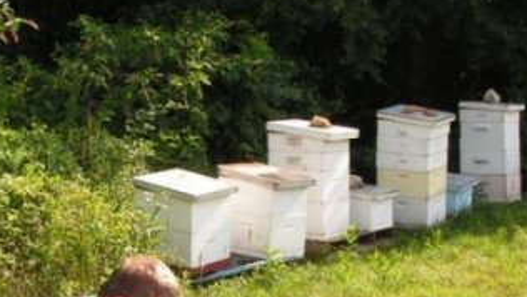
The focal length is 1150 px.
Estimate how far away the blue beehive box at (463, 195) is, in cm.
896.1
